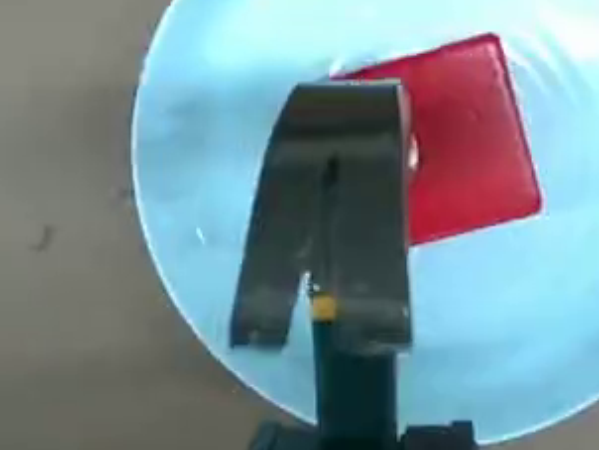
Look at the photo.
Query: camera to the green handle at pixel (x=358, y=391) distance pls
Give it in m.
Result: 0.124 m.
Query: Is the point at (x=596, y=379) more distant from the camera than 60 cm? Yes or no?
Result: No.
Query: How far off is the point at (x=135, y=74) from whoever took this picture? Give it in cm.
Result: 26.5 cm.
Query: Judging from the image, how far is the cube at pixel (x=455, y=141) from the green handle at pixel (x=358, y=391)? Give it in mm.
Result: 94 mm.
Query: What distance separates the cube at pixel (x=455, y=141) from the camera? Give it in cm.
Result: 19.8 cm.
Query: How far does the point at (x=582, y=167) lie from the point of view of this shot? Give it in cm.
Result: 24.2 cm.
